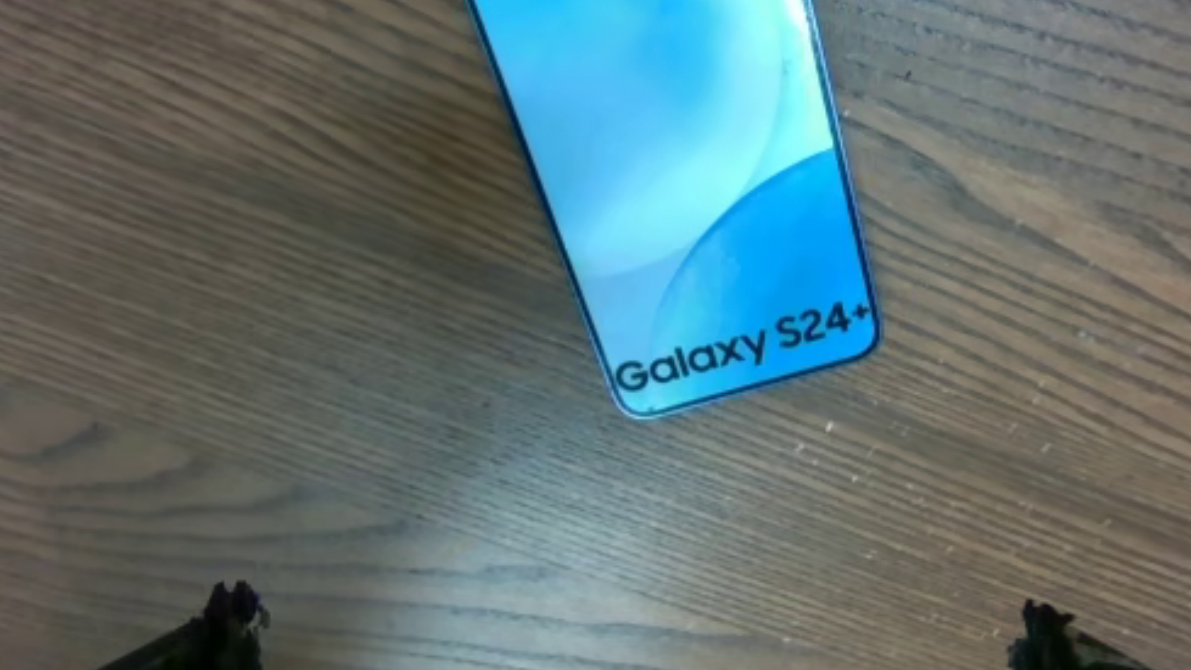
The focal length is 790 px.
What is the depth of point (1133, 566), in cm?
25.1
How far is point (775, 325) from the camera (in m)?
0.212
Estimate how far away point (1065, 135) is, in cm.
19.9
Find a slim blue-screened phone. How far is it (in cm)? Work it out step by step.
Pixel: (680, 157)
Edges: (537, 181), (832, 97)
Size in pixels = √((832 − 537)² + (181 − 97)²) = 307 px
Real size ≈ 7.5 cm
Distance from the camera = focal length × real size / size in pixels = 790 × 7.5 / 307 = 19.3 cm
